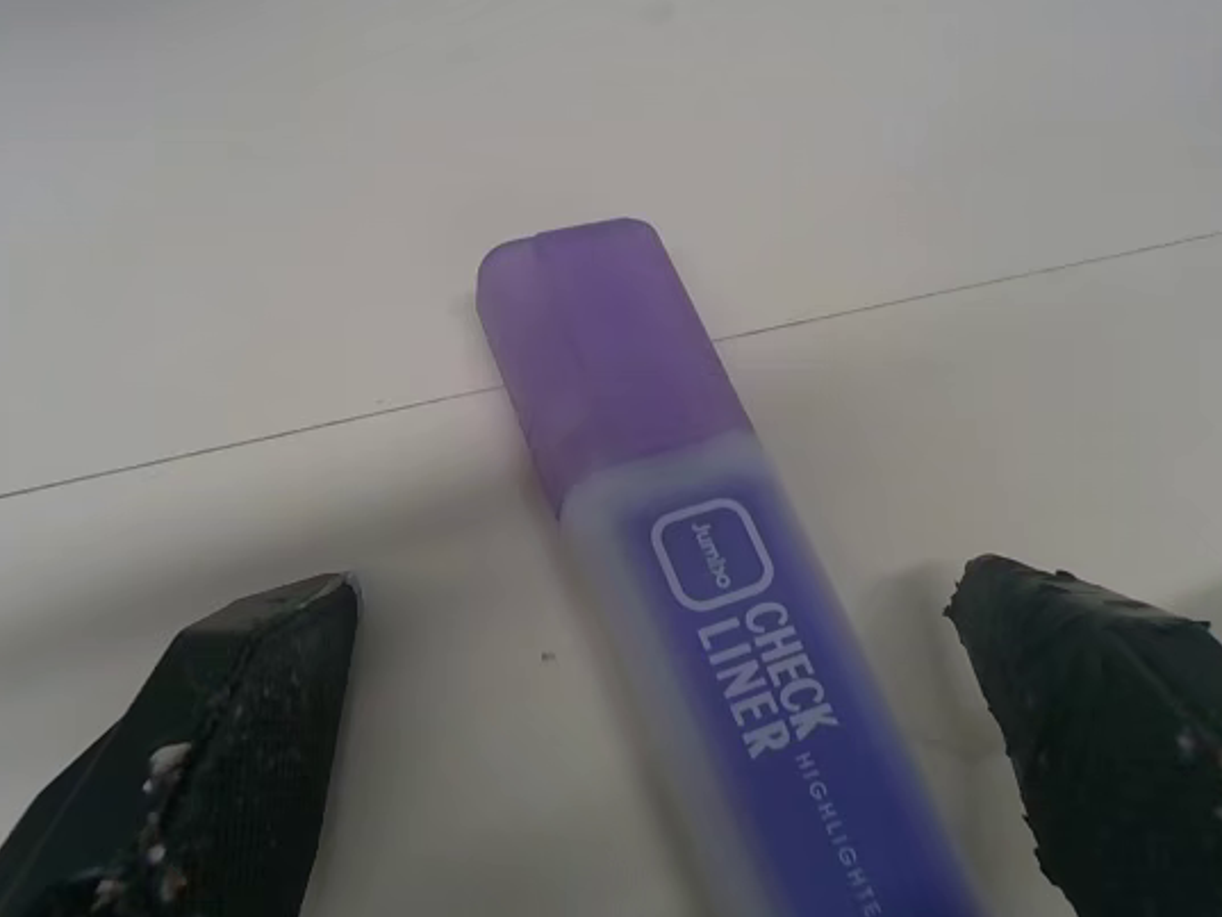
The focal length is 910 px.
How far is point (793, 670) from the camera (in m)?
0.095
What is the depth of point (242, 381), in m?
0.120
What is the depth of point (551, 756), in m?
0.104
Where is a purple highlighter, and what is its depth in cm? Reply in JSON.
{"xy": [740, 724], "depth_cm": 9.1}
